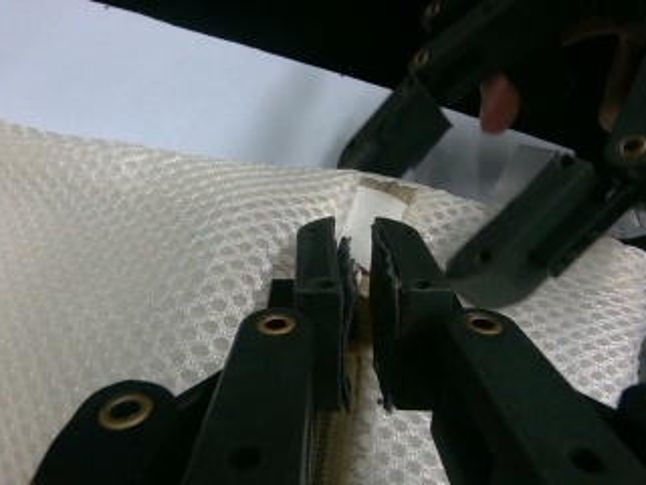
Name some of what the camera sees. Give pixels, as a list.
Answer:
- zipper (321, 449)

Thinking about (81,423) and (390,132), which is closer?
(81,423)

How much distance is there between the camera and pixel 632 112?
0.354ft

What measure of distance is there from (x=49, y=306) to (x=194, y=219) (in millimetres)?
45

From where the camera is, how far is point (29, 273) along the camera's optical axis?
11.8 centimetres

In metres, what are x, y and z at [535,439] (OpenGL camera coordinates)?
(0.023, -0.022, -0.049)

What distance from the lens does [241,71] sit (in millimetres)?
209

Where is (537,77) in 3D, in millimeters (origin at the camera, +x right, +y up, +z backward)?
(79, 60, -161)

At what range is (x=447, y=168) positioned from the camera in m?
0.201

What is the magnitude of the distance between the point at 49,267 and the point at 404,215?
0.099m

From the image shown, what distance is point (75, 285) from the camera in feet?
0.383

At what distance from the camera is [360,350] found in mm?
95

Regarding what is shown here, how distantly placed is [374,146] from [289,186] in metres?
0.049

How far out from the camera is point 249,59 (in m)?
0.216

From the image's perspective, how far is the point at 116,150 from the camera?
13.4cm

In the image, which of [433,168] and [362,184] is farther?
[433,168]

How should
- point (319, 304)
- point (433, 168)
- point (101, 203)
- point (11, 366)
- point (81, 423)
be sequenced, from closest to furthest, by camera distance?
point (81, 423) → point (319, 304) → point (11, 366) → point (101, 203) → point (433, 168)

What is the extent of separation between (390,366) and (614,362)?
0.259 ft
